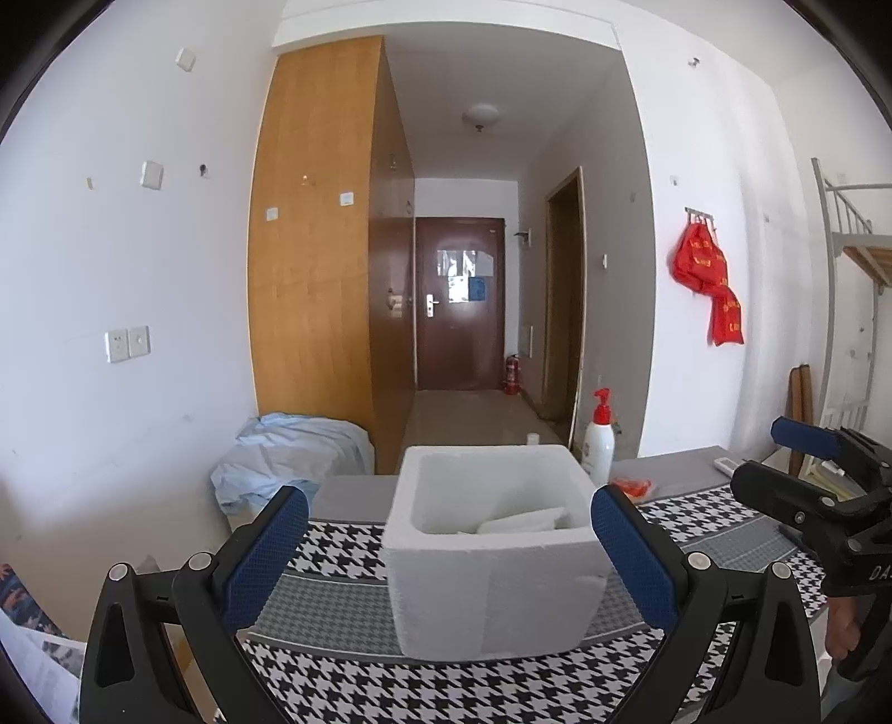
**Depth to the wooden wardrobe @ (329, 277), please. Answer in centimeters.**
roughly 136.3 centimeters

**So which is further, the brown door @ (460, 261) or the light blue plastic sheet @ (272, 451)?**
the brown door

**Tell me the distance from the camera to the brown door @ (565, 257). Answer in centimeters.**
roughly 266.7 centimeters

